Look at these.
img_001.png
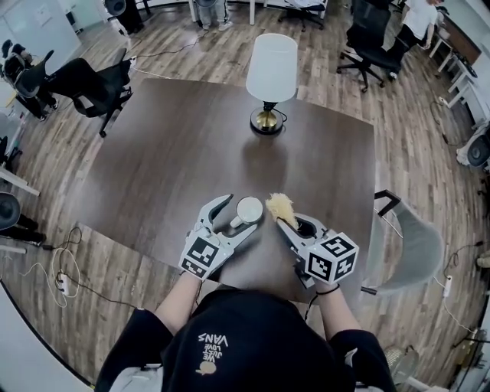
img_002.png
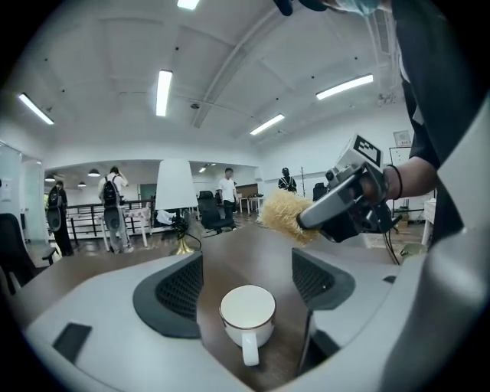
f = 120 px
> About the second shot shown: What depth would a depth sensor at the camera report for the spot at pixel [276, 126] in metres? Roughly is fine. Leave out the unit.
3.8
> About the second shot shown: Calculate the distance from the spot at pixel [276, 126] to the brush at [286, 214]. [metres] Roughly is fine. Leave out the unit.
4.6
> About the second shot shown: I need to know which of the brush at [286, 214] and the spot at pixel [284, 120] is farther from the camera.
spot at pixel [284, 120]
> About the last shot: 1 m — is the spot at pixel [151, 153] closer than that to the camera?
No
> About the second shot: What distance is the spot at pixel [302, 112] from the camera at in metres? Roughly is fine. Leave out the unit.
3.0
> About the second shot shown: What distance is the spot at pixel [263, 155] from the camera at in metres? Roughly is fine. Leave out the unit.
5.1
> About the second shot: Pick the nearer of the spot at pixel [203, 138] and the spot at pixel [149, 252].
spot at pixel [149, 252]
